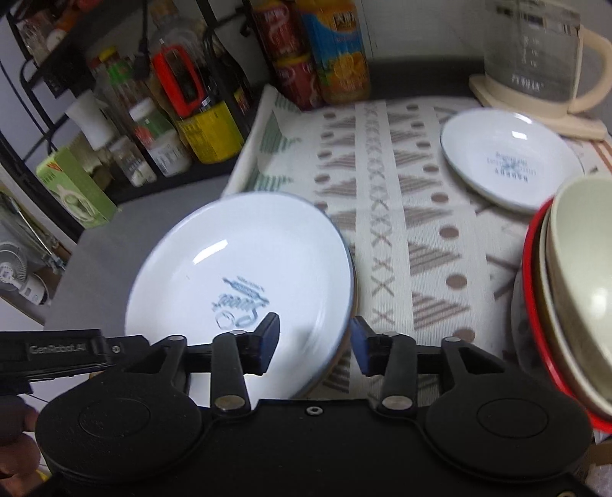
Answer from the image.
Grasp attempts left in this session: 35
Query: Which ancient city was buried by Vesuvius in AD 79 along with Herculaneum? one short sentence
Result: Pompeii was buried by the eruption of Vesuvius in AD 79.
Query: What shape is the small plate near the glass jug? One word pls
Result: Round
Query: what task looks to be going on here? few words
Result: Handling dishes on a kitchen counter
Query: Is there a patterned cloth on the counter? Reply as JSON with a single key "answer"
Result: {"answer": "yes"}
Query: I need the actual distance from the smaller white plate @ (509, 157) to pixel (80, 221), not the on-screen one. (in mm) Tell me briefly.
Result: roughly 680 millimetres
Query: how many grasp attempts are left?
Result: There are 35 grasp attempts left in this session.
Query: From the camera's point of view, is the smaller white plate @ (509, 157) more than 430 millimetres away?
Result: no
